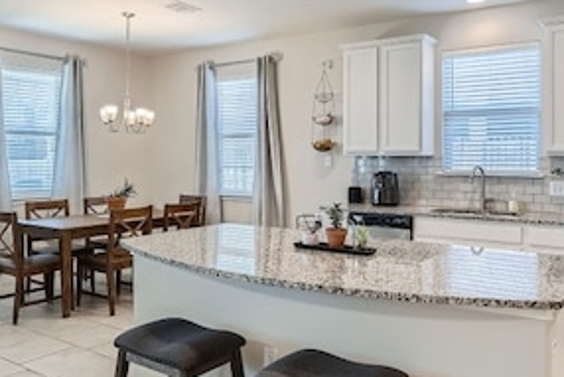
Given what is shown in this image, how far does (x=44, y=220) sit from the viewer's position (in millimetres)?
5340

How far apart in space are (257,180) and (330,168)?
840mm

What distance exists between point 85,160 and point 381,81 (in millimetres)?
3636

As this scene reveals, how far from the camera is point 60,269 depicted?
16.7ft

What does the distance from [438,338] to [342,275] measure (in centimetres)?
45

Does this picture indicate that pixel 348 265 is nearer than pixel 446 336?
No

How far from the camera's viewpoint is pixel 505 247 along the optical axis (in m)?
4.12

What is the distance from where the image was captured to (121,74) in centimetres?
708

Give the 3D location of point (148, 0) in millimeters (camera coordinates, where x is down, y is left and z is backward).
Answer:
(-1600, 1111, -4754)

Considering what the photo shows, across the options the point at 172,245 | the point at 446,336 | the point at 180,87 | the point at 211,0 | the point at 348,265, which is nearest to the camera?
the point at 446,336

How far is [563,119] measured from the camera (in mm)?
4069

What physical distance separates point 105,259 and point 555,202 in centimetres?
394

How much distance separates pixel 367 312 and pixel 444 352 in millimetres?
339

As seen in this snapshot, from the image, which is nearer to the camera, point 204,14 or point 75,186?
point 204,14

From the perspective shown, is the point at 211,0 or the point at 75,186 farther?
the point at 75,186

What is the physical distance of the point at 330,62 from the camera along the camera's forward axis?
5.65 meters

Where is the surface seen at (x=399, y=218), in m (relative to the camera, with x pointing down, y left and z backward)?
(0.25, -1.02, -4.68)

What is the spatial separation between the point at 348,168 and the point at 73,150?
3.15 meters

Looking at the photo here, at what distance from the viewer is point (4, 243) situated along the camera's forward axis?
17.5 feet

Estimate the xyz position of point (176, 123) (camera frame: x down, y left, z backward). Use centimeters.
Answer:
(-85, 132, -721)

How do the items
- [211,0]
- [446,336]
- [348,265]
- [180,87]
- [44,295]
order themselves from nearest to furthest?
[446,336]
[348,265]
[211,0]
[44,295]
[180,87]

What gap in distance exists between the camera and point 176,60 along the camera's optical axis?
713cm

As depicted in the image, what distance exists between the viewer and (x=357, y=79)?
5093mm
